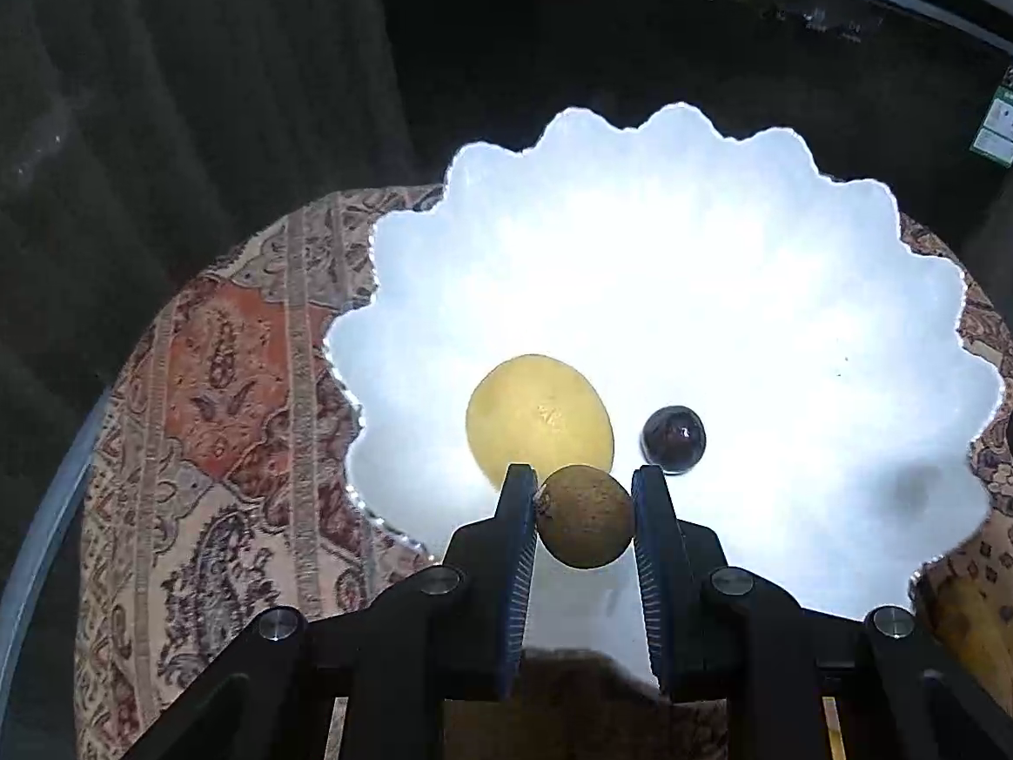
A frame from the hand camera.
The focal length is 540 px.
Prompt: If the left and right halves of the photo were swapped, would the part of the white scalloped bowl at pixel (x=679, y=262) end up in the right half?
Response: No

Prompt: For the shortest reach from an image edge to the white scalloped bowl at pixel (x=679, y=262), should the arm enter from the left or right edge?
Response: Right

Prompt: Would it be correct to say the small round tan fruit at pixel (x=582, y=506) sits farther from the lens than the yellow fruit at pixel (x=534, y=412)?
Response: No

